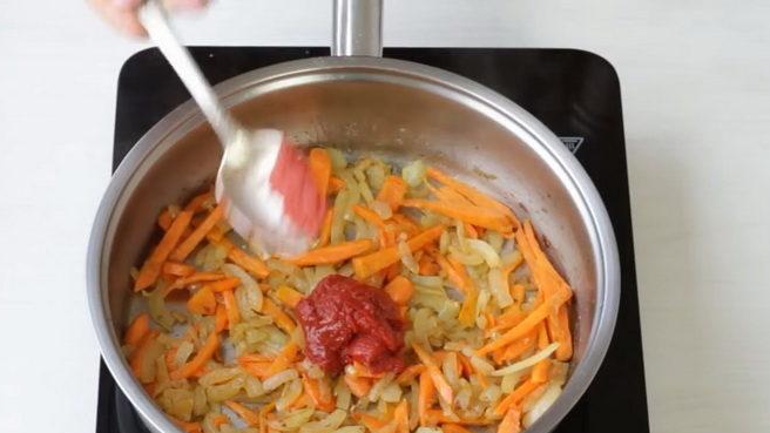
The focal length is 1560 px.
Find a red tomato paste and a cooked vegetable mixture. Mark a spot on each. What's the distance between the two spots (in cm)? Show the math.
Red tomato paste: pixel (351, 326), depth ~ 77.7 cm
Cooked vegetable mixture: pixel (356, 331), depth ~ 78.0 cm
Difference across the image ~ 0.3 cm
Depth difference = 78.0 - 77.7 = 0.3 cm
Straight-line distance = sqrt(difference across the image**2 + depth difference**2) = sqrt(0.3**2 + 0.3**2) = 0.4 cm
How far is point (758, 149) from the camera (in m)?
0.90
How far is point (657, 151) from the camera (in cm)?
89.9
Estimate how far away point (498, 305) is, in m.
0.83
